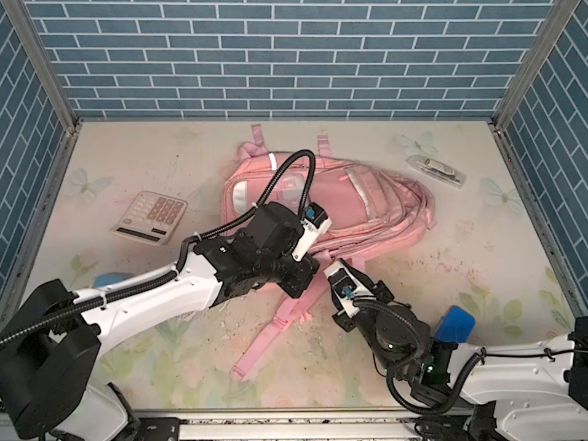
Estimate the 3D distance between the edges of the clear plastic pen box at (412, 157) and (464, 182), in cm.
13.6
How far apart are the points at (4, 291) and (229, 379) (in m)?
0.532
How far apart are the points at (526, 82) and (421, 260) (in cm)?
56.4
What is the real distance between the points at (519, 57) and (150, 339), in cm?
107.3
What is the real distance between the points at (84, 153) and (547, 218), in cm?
116.0
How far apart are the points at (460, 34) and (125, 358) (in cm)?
100.8
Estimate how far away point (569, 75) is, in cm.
100.1
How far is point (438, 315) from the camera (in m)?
0.897
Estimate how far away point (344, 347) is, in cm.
85.5
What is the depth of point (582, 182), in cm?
96.3
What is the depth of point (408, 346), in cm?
61.9
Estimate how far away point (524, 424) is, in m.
0.595
